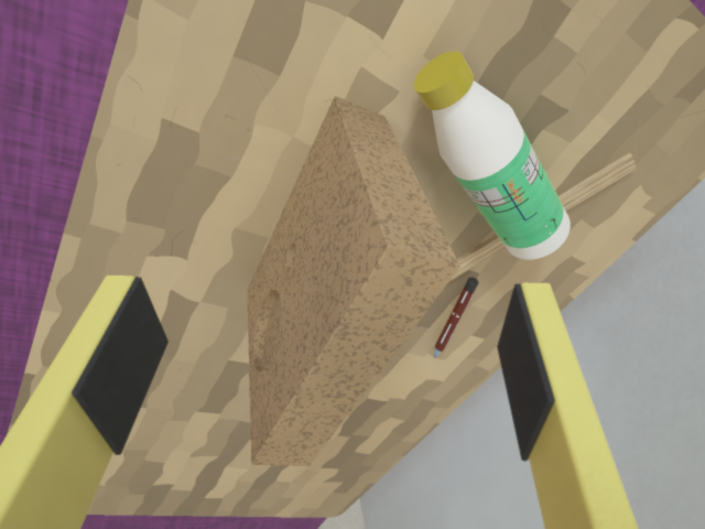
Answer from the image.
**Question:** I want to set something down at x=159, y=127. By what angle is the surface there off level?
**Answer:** ~0°

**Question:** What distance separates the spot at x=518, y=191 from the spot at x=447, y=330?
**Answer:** ~18.1 cm

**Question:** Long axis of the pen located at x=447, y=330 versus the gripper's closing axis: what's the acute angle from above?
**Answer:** ~76°

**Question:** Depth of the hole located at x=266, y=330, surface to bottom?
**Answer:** ~0.7 cm

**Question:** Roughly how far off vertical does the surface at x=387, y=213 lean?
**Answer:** ~0°

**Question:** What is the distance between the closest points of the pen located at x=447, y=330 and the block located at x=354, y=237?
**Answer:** ~13.4 cm

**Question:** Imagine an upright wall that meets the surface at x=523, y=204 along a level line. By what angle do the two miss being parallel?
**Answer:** ~88°

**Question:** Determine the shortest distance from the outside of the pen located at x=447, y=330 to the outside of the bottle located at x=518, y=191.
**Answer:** ~5.1 cm

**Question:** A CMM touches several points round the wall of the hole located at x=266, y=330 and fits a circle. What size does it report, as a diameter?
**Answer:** ~5.1 cm

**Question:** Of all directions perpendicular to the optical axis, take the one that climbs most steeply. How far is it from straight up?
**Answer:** ~47°

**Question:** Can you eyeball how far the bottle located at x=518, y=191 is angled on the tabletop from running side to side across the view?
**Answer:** ~53°

